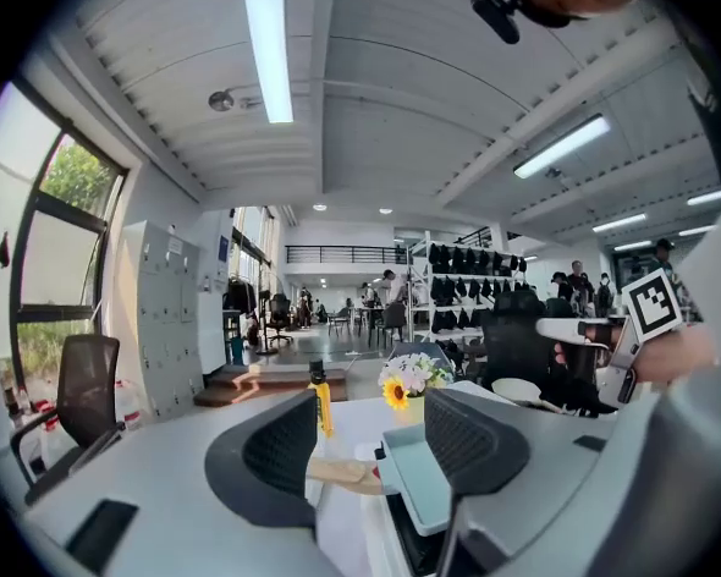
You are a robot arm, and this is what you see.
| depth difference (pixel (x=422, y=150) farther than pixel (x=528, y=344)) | 0.96 meters |
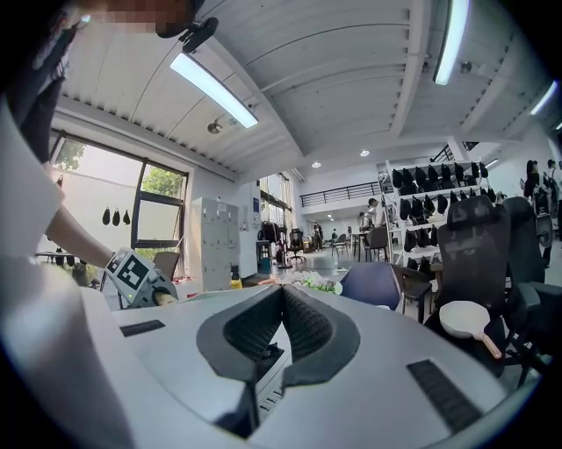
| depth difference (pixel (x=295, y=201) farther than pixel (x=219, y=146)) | 2.31 meters |
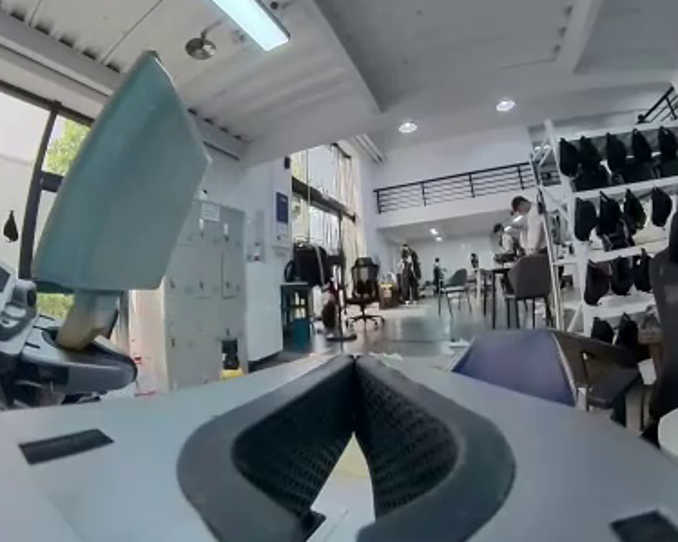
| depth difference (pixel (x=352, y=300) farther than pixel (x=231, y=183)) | 1.25 meters |
